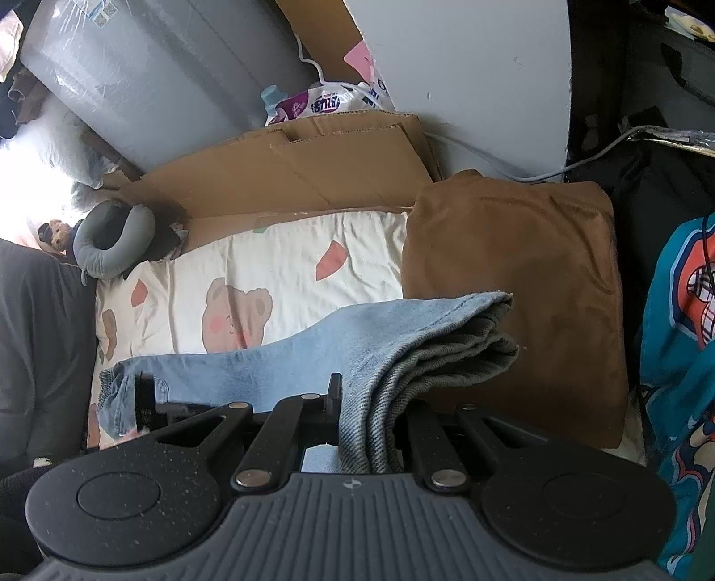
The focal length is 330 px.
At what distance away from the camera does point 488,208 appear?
0.384 metres

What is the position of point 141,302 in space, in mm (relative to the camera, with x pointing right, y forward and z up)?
(-583, 791, -6)

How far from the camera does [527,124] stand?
0.364 meters

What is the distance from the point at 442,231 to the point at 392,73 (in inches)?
8.66

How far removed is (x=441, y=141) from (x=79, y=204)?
103.7 cm

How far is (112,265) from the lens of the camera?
2.590 feet

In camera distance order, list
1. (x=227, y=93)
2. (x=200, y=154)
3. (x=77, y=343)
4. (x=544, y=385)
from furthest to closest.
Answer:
(x=77, y=343)
(x=200, y=154)
(x=227, y=93)
(x=544, y=385)

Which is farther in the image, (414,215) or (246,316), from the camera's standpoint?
(246,316)

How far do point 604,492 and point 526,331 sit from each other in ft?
1.091

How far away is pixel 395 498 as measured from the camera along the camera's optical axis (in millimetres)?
50

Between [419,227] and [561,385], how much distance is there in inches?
10.31

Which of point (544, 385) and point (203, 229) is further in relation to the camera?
point (203, 229)

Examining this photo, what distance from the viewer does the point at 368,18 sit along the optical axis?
10.98 inches

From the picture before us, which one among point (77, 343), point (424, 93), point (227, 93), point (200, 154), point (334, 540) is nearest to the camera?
point (334, 540)

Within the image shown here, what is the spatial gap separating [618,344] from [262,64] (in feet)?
2.628

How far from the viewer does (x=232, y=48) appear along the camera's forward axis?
49.3 centimetres

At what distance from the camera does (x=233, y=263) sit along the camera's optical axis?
0.726 metres

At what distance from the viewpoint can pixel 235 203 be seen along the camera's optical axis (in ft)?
2.535

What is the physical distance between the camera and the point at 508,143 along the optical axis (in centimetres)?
40.6

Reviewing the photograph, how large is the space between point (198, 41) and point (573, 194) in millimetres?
679

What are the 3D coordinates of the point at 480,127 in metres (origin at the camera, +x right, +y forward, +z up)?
(0.183, 0.398, 0.244)

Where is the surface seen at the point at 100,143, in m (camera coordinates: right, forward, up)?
(-0.699, 0.647, 0.439)

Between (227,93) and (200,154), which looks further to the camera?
(200,154)
